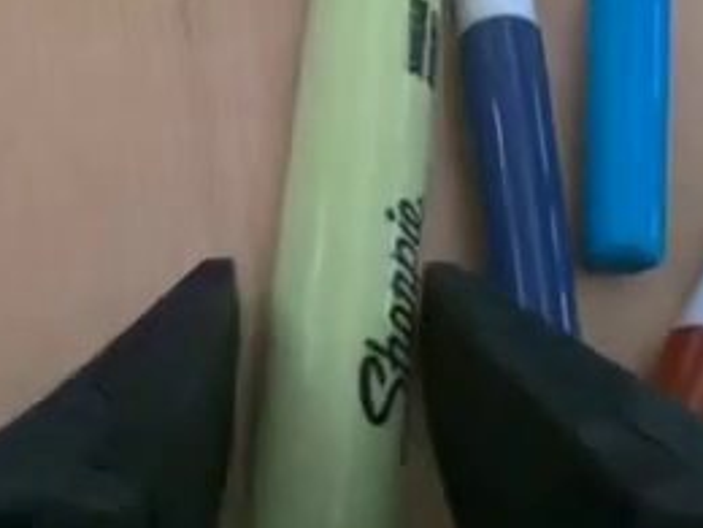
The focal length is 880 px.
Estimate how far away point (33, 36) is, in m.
0.117
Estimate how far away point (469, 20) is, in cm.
11.5
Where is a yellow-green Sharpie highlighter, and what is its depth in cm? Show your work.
Pixel: (347, 277)
Opposite edges: (276, 258), (418, 274)
Size in pixels = √((418 - 276)² + (274 - 258)²) = 143 px
Physical size ≈ 1.6 cm
Distance from the camera = focal length × physical size / size in pixels = 880 × 1.6 / 143 = 9.8 cm
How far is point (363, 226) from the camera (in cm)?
9.6
